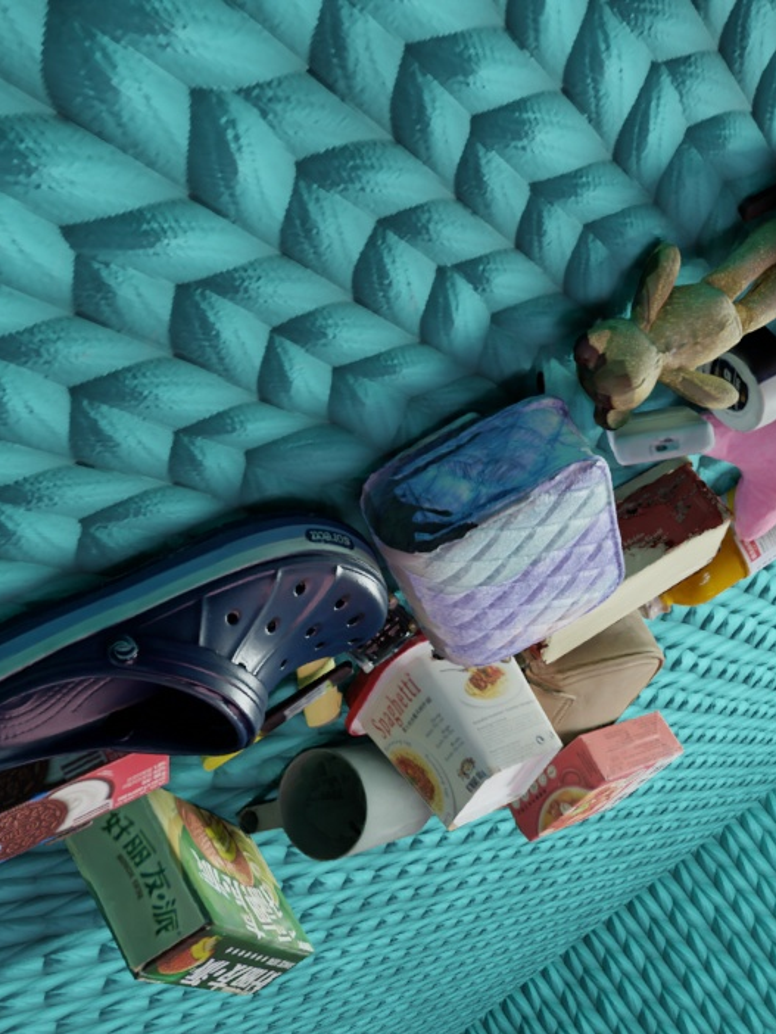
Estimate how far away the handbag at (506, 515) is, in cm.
80.3
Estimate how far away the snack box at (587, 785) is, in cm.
110.7
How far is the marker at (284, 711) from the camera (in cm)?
88.8
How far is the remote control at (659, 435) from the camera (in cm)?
79.9
